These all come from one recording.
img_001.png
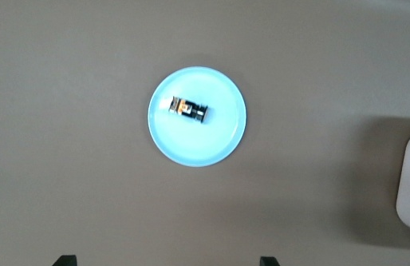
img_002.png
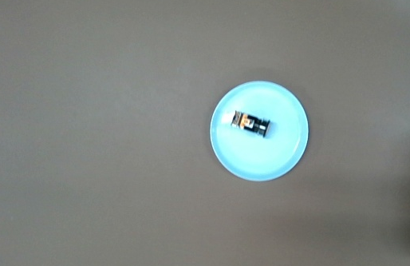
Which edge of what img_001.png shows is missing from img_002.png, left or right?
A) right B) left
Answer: A) right
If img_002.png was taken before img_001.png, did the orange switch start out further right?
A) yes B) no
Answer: A) yes
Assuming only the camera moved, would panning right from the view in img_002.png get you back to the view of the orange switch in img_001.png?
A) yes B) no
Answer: A) yes
